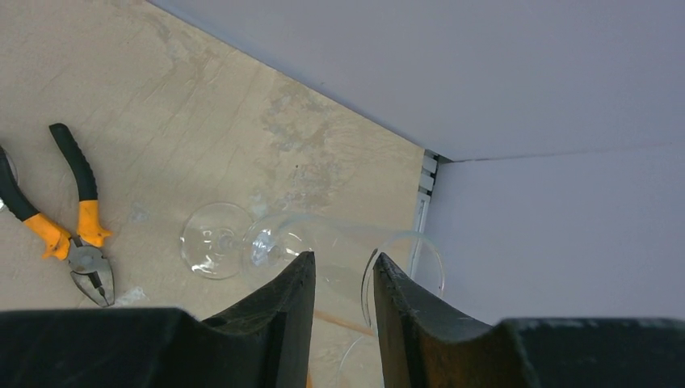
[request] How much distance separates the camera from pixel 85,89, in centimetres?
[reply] 27.3
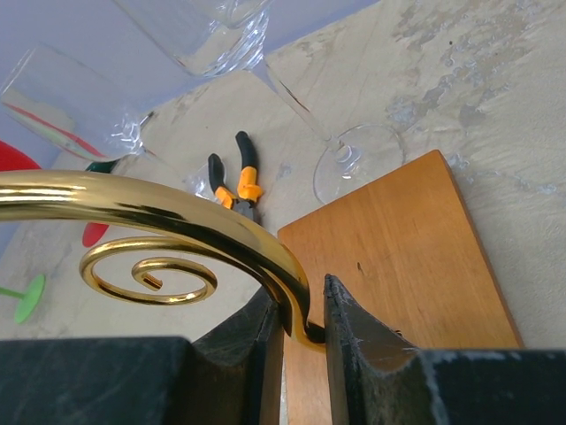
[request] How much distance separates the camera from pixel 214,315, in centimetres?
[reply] 30.5
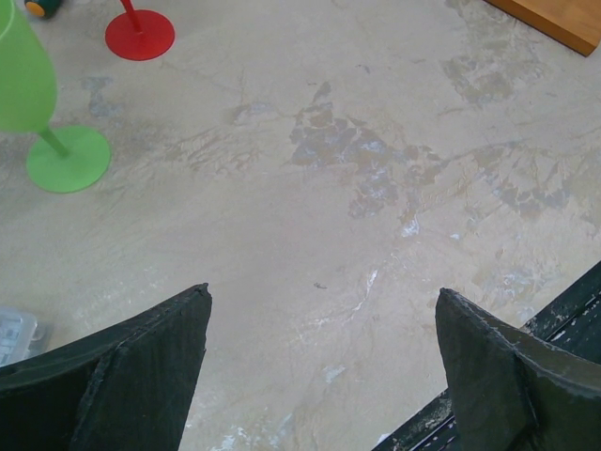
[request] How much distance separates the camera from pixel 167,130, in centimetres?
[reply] 43.8
